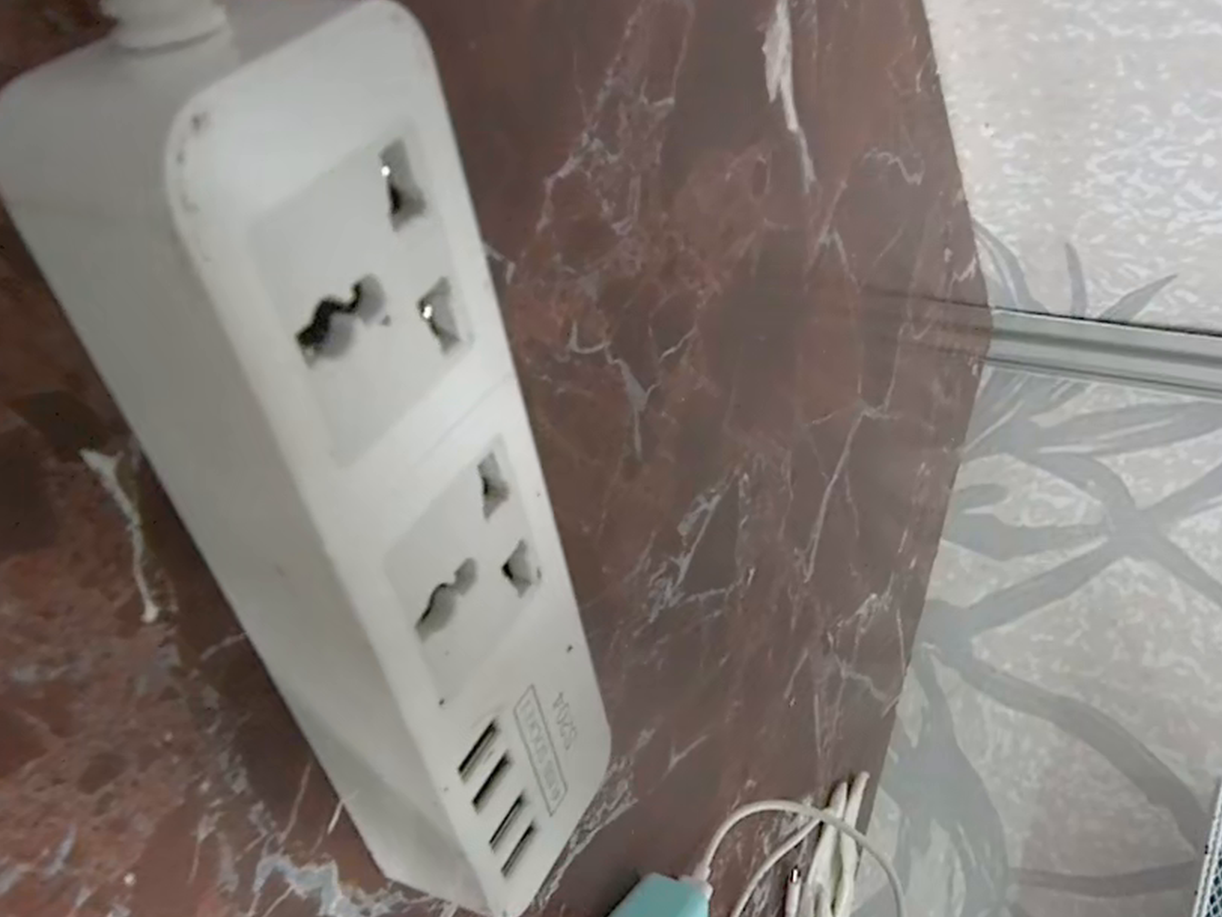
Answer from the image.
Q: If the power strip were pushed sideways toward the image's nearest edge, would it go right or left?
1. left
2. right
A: 1
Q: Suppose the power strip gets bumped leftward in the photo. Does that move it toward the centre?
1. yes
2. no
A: 2
